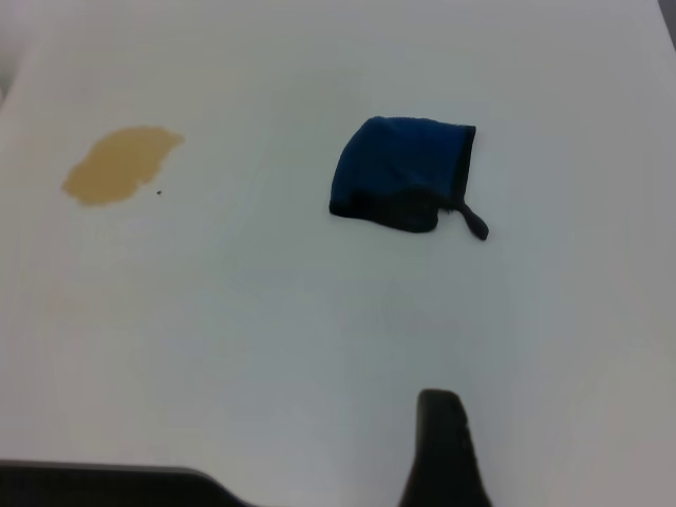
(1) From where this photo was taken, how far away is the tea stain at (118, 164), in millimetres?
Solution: Roughly 616mm from the viewpoint.
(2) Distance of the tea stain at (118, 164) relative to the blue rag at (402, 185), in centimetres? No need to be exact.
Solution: I'd say 27cm.
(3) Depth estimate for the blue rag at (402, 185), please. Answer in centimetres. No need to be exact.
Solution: Somewhere near 59cm.
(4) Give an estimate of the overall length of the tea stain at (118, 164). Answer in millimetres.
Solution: It's about 107mm long.
